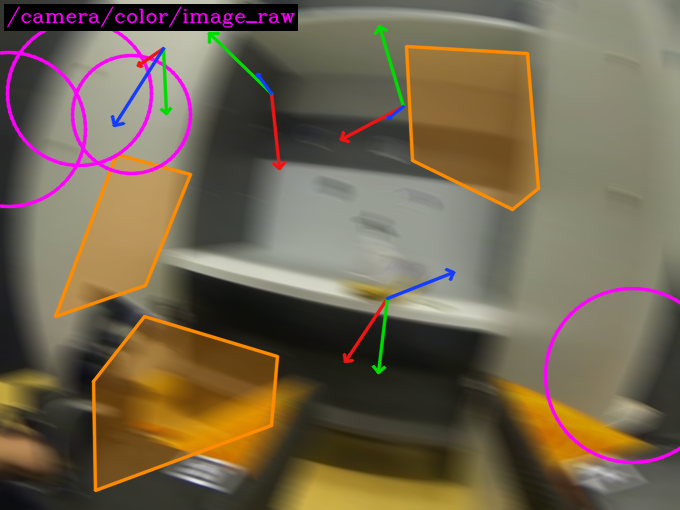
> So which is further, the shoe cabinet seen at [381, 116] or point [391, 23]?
The shoe cabinet seen at [381, 116].
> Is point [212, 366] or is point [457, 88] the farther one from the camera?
Point [457, 88].
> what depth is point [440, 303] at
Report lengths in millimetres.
About 444 millimeters.
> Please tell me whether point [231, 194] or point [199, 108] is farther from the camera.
Point [231, 194].
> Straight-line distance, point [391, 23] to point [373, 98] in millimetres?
About 234 millimeters.
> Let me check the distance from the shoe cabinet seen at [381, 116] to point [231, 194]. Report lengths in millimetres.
About 336 millimeters.
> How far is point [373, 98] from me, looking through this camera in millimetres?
About 629 millimeters.
